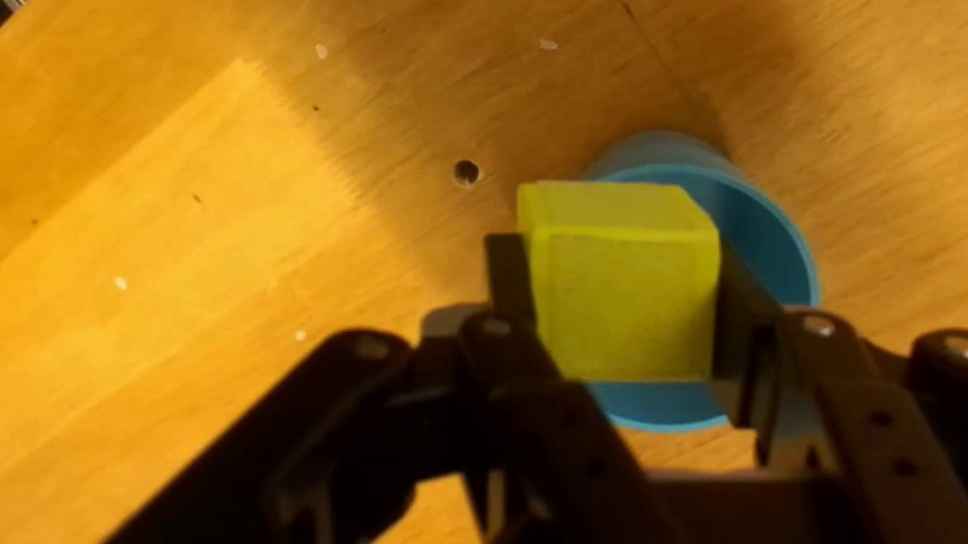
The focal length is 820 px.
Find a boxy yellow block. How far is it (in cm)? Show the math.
Location: (623, 237)
Edge pixels: (532, 282), (717, 282)
Size in the image = 717 - 532 = 185 px
True size ≈ 3.4 cm
Depth = focal length · true size / size in the image = 820 · 3.4 / 185 = 15.1 cm
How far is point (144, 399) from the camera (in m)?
0.368
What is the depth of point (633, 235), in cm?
14.9
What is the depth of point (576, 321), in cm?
15.0
